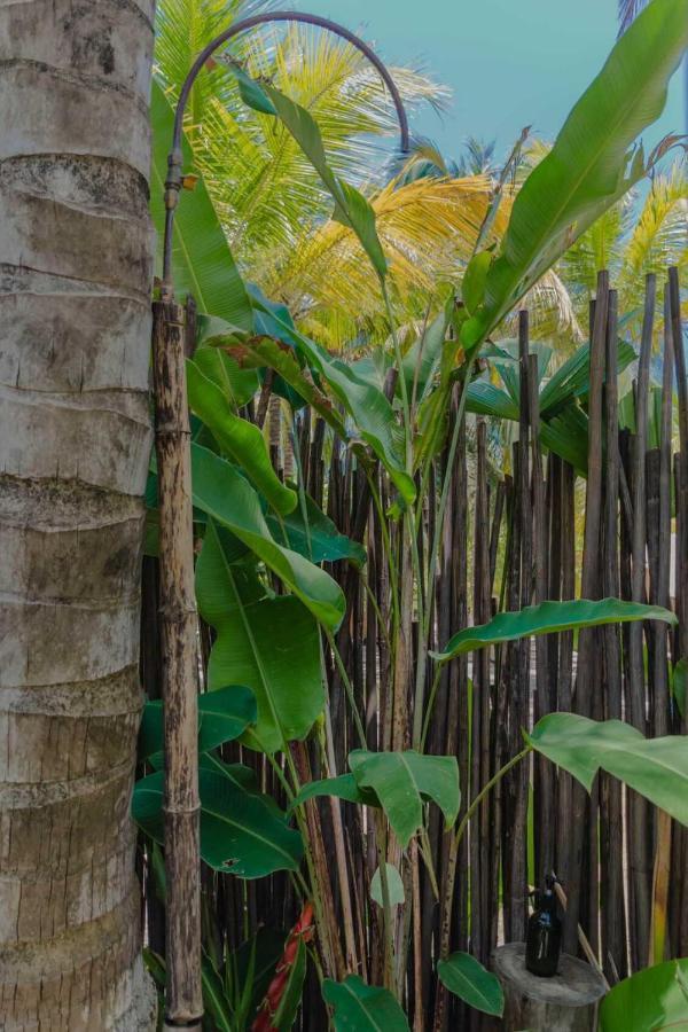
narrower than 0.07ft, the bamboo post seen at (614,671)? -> no
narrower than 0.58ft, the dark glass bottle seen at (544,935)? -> yes
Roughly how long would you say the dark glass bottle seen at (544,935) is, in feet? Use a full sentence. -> At full length, the dark glass bottle seen at (544,935) measures close to 0.7ft.
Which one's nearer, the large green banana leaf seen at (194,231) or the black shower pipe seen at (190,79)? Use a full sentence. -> The large green banana leaf seen at (194,231) and the black shower pipe seen at (190,79) differ in depth, and the closer of them is the black shower pipe.
